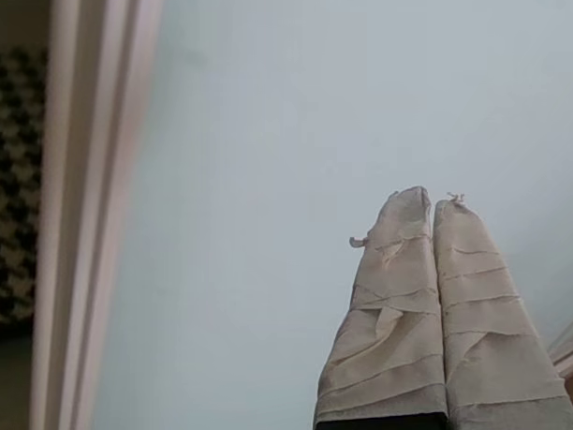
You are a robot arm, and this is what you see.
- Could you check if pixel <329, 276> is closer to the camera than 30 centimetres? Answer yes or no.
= No.
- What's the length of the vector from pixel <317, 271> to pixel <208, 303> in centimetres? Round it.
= 7
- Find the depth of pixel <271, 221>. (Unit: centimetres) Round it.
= 30
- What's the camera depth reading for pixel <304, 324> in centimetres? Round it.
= 39
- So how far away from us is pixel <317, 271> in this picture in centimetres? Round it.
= 35
